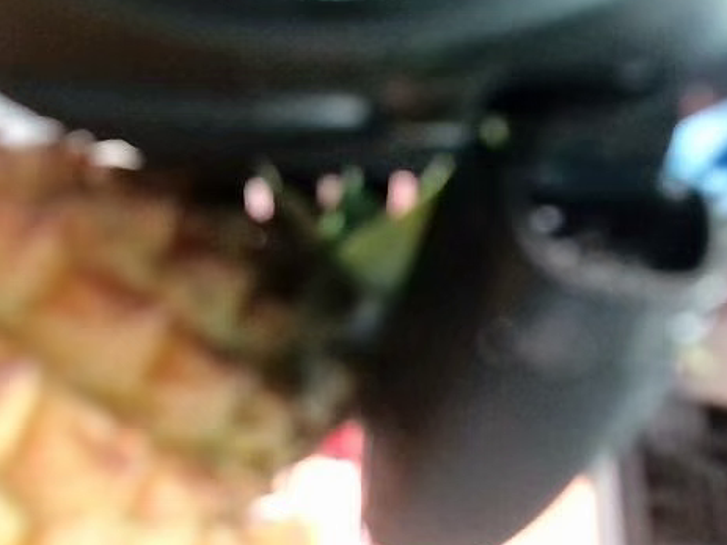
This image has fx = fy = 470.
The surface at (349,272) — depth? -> 3.2 in
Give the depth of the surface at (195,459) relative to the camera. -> 2.6 in
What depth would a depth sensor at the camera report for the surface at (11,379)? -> 2.2 in
